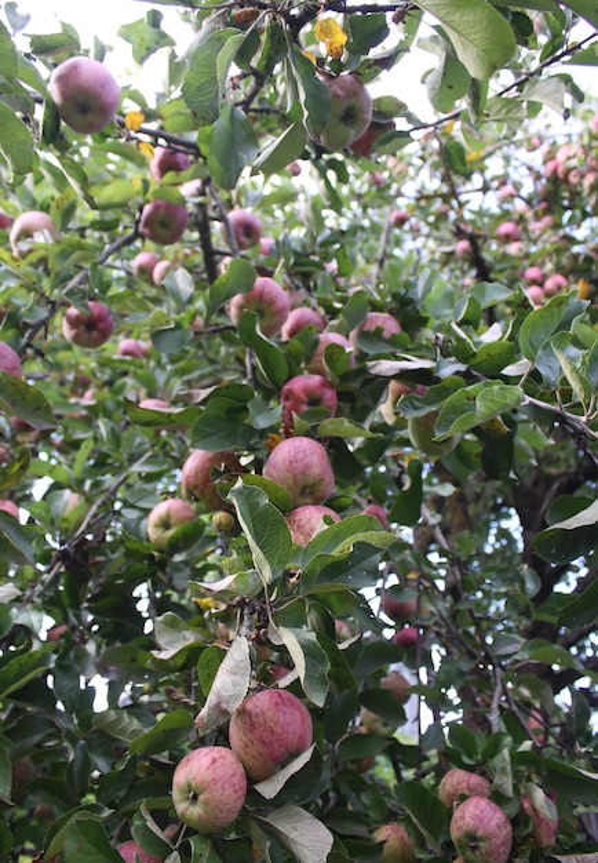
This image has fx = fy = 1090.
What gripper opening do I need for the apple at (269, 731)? 0.070 m
